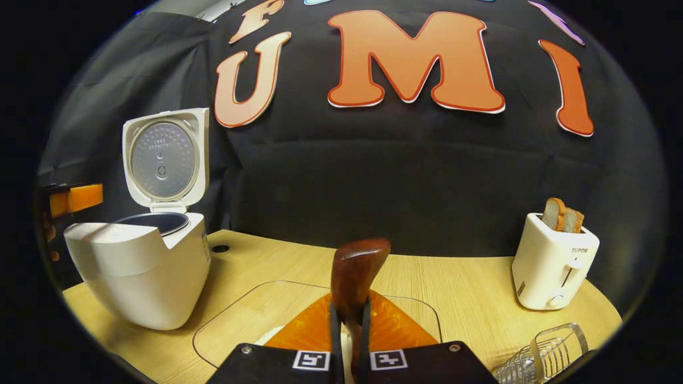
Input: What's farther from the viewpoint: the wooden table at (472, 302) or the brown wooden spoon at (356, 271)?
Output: The wooden table is more distant.
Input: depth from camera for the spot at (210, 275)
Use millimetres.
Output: About 392 mm from the camera.
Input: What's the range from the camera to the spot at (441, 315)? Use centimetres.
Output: Looks like 26.1 cm.
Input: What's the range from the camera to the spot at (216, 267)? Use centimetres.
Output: That's 43.7 cm.
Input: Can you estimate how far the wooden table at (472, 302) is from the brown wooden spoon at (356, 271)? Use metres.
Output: About 0.338 m apart.
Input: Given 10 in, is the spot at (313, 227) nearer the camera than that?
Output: no
